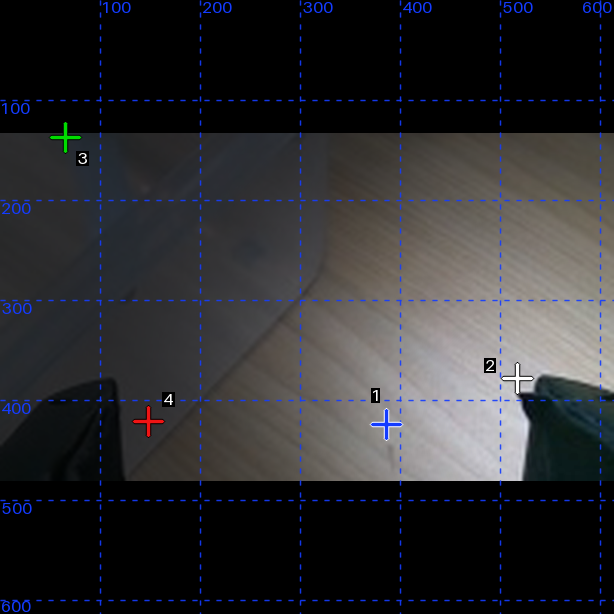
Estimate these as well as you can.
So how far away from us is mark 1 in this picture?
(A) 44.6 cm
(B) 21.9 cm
(B) 21.9 cm
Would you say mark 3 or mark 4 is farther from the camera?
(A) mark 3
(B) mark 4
(A) mark 3
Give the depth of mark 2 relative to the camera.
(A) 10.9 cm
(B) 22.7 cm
(B) 22.7 cm
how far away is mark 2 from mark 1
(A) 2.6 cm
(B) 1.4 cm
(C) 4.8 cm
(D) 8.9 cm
(C) 4.8 cm
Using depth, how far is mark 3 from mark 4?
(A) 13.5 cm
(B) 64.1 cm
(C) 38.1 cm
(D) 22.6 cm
(A) 13.5 cm
